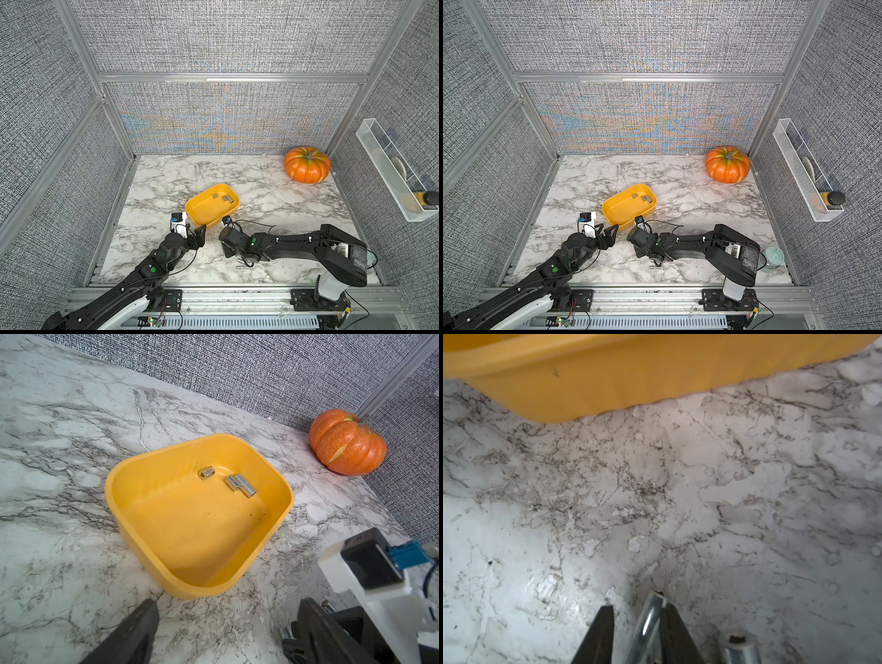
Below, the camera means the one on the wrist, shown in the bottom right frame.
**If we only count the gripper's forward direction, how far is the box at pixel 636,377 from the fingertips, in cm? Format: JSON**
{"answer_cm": 4.2}

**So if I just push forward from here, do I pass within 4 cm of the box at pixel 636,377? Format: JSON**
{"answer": false}

